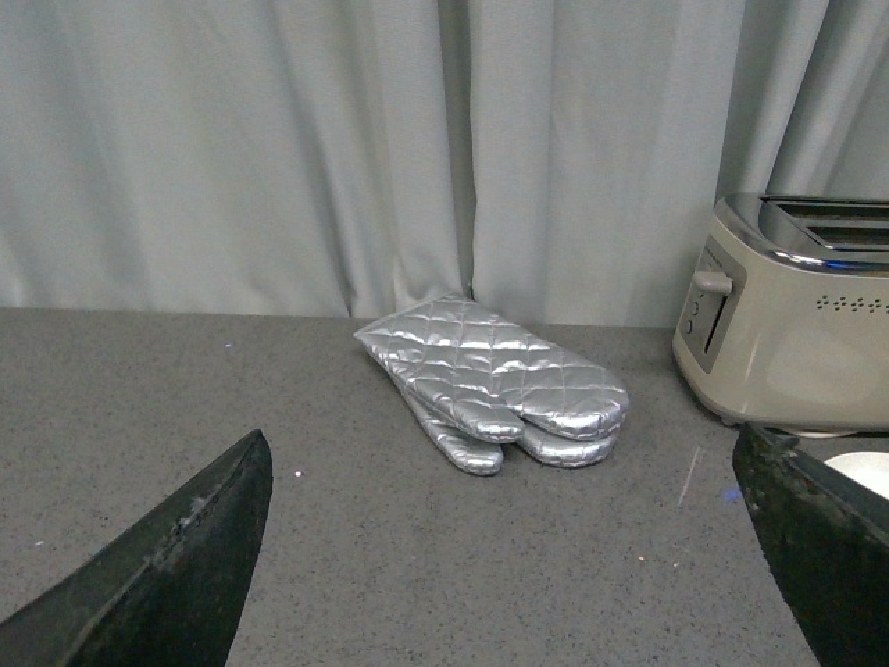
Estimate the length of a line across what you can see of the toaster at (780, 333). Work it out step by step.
Physical size ≈ 23.5 cm
Edges: (780, 196), (780, 428)
Apparent size = 428 - 196 = 232 px
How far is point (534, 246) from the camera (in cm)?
63.0
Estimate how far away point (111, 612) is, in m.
0.060
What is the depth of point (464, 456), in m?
0.479
